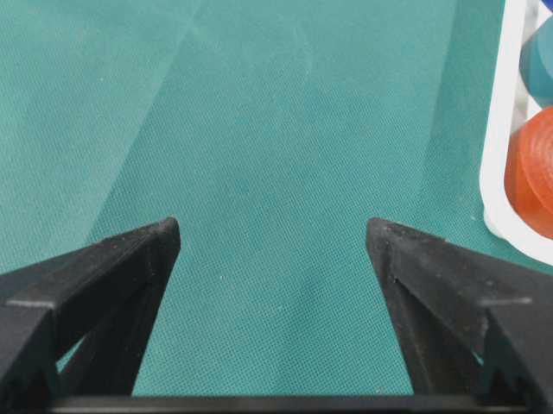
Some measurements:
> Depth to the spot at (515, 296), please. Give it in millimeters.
~86 millimeters
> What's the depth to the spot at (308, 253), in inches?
~10.3 inches
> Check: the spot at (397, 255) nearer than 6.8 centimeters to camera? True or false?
False
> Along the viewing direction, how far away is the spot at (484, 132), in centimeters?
~30.9 centimeters
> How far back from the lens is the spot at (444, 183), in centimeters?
~29.1 centimeters
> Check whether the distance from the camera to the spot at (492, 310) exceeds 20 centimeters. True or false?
False
